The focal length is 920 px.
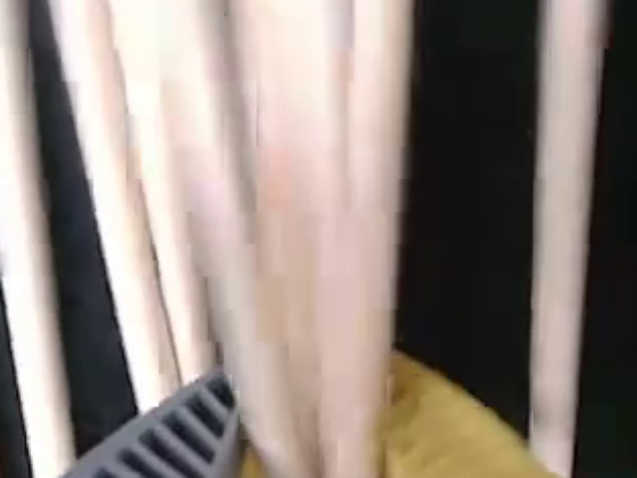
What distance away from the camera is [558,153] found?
10.5cm

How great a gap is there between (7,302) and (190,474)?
0.034 metres

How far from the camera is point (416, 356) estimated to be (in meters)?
0.118

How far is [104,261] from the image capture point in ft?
0.391

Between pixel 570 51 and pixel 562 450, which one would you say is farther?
pixel 562 450

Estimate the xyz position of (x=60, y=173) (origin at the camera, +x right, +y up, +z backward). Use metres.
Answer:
(-0.032, 0.008, -0.115)

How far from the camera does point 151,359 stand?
0.395 ft

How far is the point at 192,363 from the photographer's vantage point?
117 mm

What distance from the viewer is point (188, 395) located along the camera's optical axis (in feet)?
0.393

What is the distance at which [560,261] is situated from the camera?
110 mm

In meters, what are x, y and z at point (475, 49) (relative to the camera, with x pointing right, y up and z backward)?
(0.018, 0.021, -0.104)

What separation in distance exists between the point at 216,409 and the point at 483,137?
4.7cm

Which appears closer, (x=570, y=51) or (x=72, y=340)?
(x=570, y=51)

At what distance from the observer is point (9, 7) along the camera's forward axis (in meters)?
0.105

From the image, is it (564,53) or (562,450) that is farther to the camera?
(562,450)

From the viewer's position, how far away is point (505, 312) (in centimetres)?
11.7

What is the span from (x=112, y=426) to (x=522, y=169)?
2.58 inches

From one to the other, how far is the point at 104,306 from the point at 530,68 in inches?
2.42

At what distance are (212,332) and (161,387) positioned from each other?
0.034 feet

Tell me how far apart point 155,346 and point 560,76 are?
0.197 ft

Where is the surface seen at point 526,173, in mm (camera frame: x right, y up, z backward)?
(25, 8, -110)
